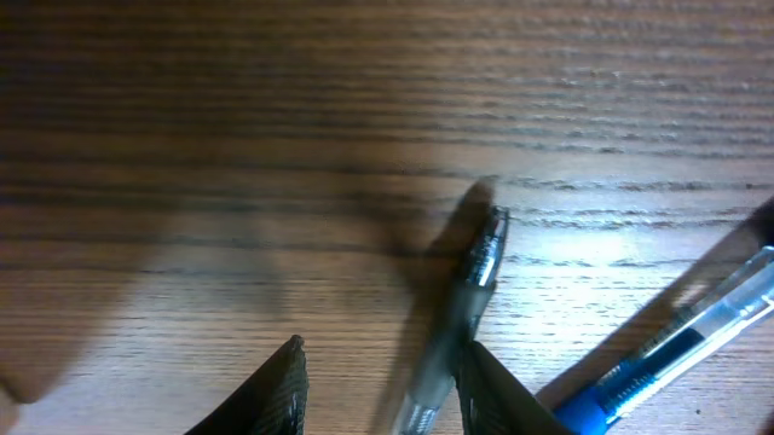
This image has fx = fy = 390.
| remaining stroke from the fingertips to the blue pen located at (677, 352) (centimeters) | 0.5 |
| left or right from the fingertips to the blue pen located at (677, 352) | right |
